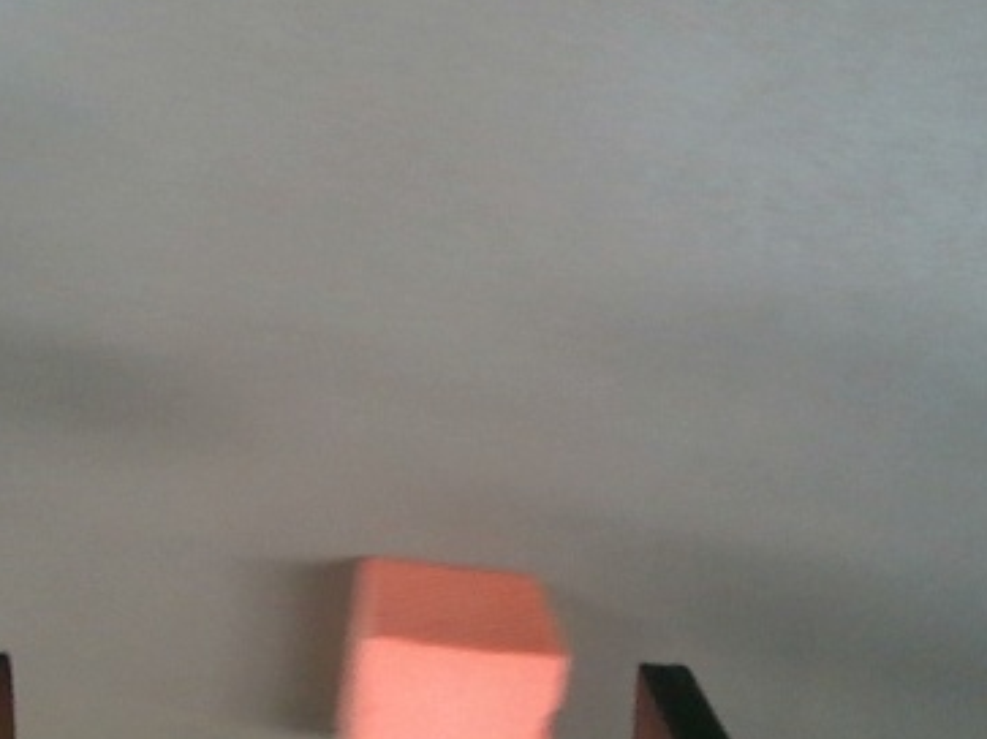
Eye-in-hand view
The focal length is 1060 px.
Compared with the jaws, the orange block is off to the right.
The depth of the orange block is 0.307 m.
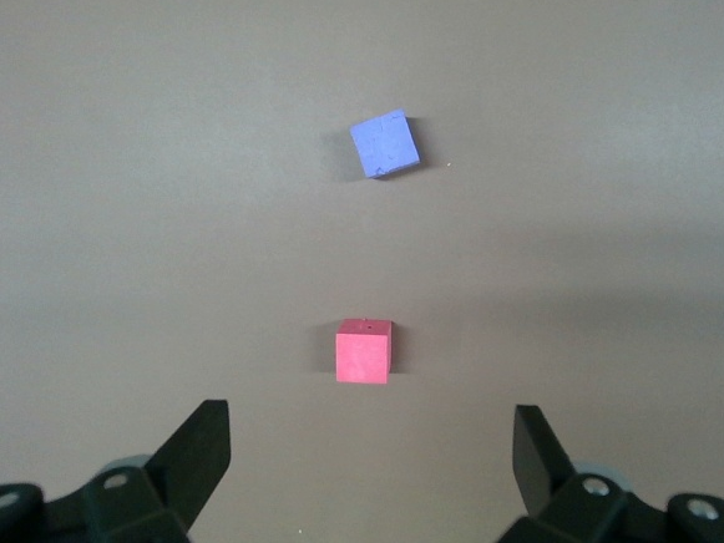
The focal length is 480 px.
Compared with the jaws, the block at pixel (x=362, y=338) is off to the left.
The depth of the block at pixel (x=362, y=338) is 0.553 m.
